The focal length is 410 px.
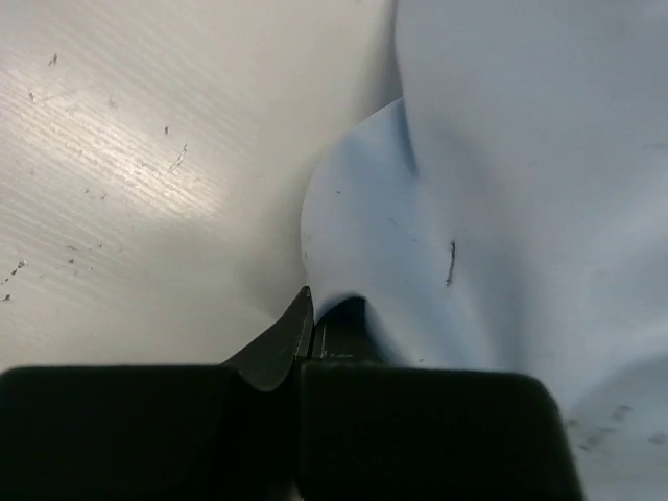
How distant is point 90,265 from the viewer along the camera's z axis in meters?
0.179

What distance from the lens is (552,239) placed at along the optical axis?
0.198 m

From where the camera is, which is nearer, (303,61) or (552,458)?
(552,458)

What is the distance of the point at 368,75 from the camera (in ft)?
0.729

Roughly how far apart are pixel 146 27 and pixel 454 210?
0.168 m

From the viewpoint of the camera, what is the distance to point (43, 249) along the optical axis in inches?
6.79

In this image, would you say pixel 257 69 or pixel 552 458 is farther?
pixel 257 69

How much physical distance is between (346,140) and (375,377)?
0.184 metres

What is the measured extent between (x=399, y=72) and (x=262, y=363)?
18.2 cm

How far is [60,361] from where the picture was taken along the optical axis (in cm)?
17.7

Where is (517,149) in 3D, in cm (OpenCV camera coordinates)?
(8.9, -5.1, 19.9)

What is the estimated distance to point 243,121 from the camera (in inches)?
7.86

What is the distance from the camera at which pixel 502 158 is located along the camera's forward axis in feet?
0.656

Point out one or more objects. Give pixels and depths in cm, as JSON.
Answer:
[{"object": "blue cloth", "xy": [480, 209], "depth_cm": 20.5}]

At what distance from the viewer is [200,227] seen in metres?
0.195

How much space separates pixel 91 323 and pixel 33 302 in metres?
0.024

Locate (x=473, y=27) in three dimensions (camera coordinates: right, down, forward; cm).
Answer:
(7.1, -11.6, 20.7)
